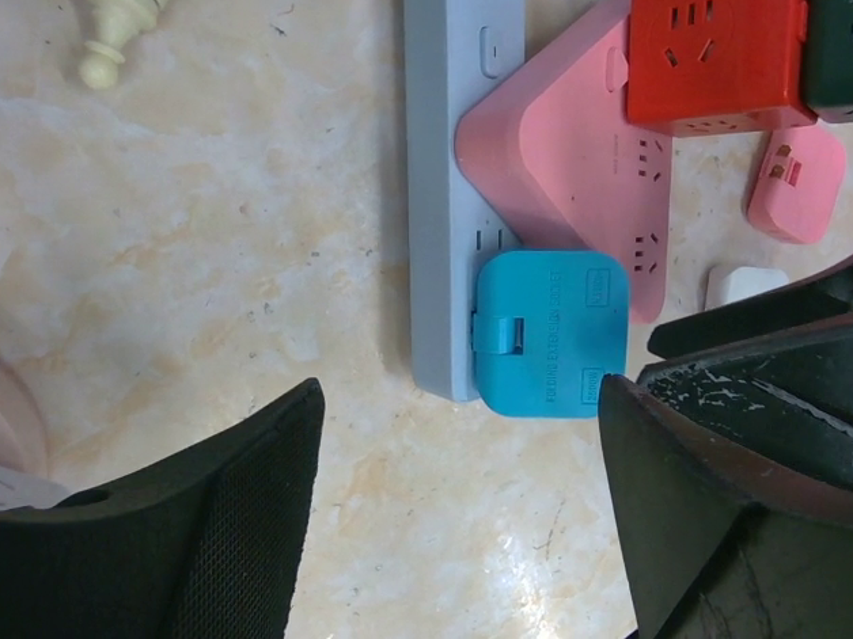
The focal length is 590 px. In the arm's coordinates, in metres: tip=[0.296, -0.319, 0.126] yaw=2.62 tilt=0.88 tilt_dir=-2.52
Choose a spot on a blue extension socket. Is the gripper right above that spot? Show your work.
Blue extension socket: pixel (553, 314)
Spot straight below the gripper: (348, 336)
Error right in the image: about 0.062 m
Error up in the image: about 0.013 m
Image right, in the arm's axes = (cos(yaw), sin(yaw)) = (cos(2.62), sin(2.62)) = (-0.867, 0.498)
Image up, in the arm's axes = (-sin(yaw), cos(yaw)) = (-0.498, -0.867)
Move = error right * image right + error up * image up = 0.062 * (-0.867, 0.498) + 0.013 * (-0.498, -0.867) = (-0.060, 0.020) m
New position = tip + move = (0.296, -0.319) + (-0.060, 0.020) = (0.236, -0.299) m
Length of the move = sqrt((-0.060)^2 + 0.020^2) = 0.063 m
Lined up (within 0.02 m)? 0.063 >= 0.02, so no
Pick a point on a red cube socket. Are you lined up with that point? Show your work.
Red cube socket: pixel (716, 35)
Spot straight below the gripper: (348, 336)
Error right in the image: about 0.113 m
Error up in the image: about 0.114 m
Image right, in the arm's axes = (cos(yaw), sin(yaw)) = (cos(2.62), sin(2.62)) = (-0.867, 0.498)
Image up, in the arm's axes = (-sin(yaw), cos(yaw)) = (-0.498, -0.867)
Move = error right * image right + error up * image up = 0.113 * (-0.867, 0.498) + 0.114 * (-0.498, -0.867) = (-0.155, -0.043) m
New position = tip + move = (0.296, -0.319) + (-0.155, -0.043) = (0.141, -0.362) m
Length of the move = sqrt((-0.155)^2 + (-0.043)^2) = 0.161 m
Lined up (within 0.02 m)? 0.161 >= 0.02, so no
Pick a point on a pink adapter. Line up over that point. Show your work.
Pink adapter: pixel (804, 160)
Spot straight below the gripper: (348, 336)
Error right in the image: about 0.263 m
Error up in the image: about 0.089 m
Image right, in the arm's axes = (cos(yaw), sin(yaw)) = (cos(2.62), sin(2.62)) = (-0.867, 0.498)
Image up, in the arm's axes = (-sin(yaw), cos(yaw)) = (-0.498, -0.867)
Move = error right * image right + error up * image up = 0.263 * (-0.867, 0.498) + 0.089 * (-0.498, -0.867) = (-0.272, 0.054) m
New position = tip + move = (0.296, -0.319) + (-0.272, 0.054) = (0.024, -0.265) m
Length of the move = sqrt((-0.272)^2 + 0.054^2) = 0.277 m
Already lined up (within 0.02 m)? 0.277 >= 0.02, so no
